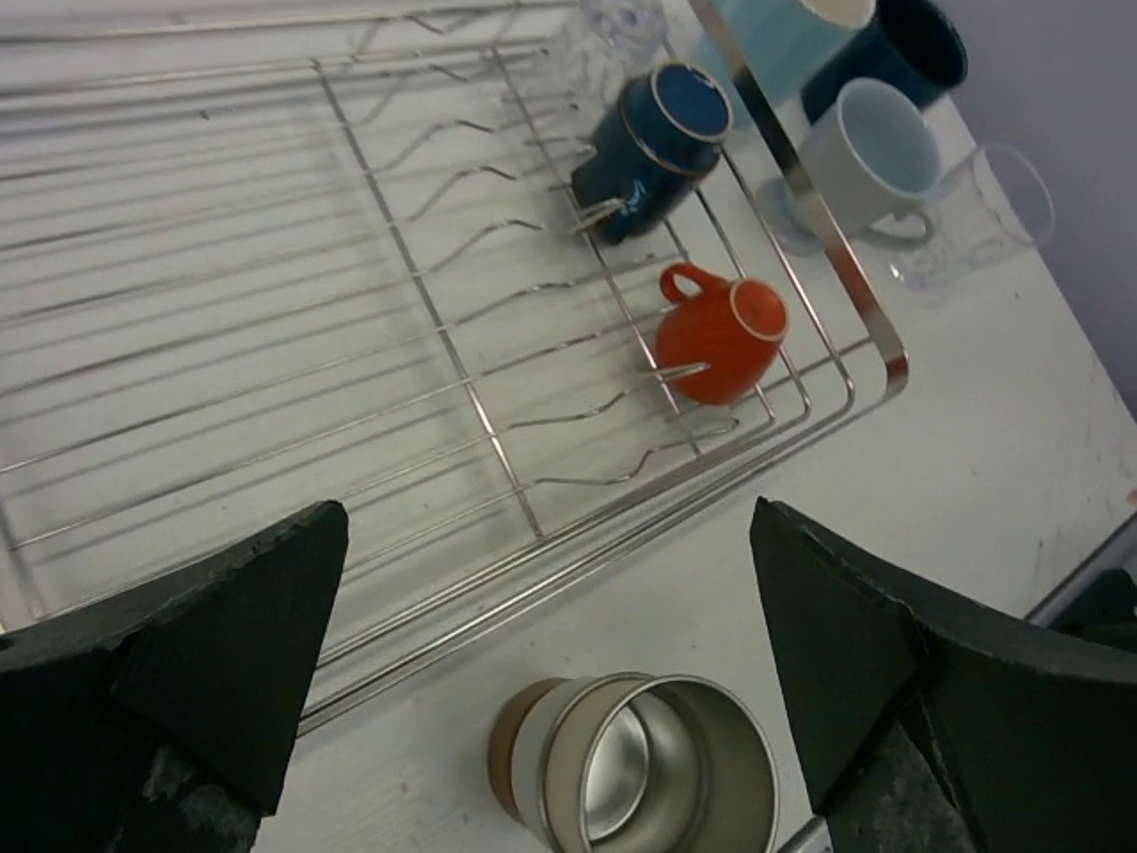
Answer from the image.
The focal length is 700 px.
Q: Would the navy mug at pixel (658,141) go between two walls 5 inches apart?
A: yes
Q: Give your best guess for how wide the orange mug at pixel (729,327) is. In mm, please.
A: It measures about 66 millimetres.
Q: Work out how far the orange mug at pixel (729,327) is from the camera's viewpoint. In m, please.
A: Somewhere near 0.356 metres.
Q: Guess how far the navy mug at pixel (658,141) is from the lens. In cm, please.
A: I'd say 34.8 centimetres.
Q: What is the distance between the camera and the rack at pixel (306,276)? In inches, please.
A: It's about 13.8 inches away.
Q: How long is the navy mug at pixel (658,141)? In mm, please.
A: My estimate is 95 millimetres.
